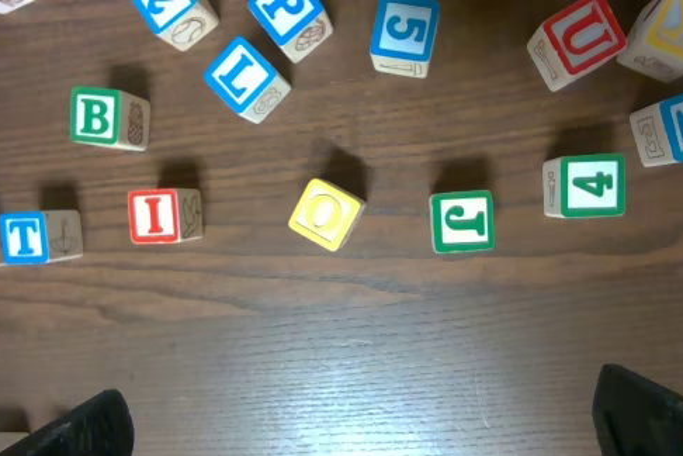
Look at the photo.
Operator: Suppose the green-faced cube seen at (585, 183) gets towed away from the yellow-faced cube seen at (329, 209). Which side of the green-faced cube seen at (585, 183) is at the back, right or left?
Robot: Left
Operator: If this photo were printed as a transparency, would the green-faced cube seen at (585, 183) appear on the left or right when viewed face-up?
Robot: Right
